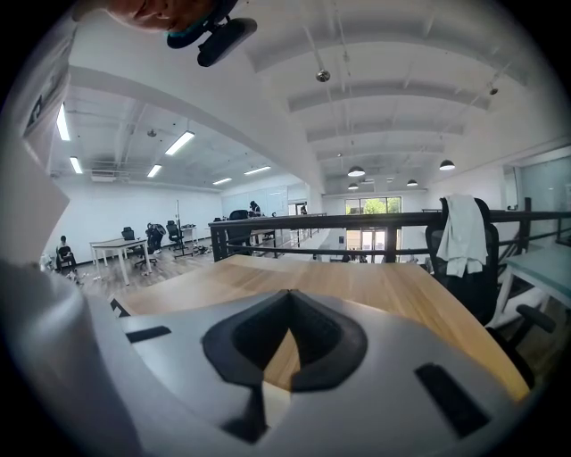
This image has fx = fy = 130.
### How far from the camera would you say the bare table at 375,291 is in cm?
39 centimetres

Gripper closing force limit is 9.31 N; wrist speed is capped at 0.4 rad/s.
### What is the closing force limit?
9.31 N

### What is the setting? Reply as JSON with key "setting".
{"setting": "large open office-like room"}

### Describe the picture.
A wide-angle view shows a gripper in front of a wooden tabletop, with a black railing, desks and chairs in a bright, white-walled room beyond.

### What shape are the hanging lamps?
The hanging lamps are dome-shaped.

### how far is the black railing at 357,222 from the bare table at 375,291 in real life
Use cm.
43 centimetres

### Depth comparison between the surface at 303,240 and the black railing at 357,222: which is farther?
the surface at 303,240

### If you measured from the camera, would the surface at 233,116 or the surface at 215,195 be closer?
the surface at 233,116

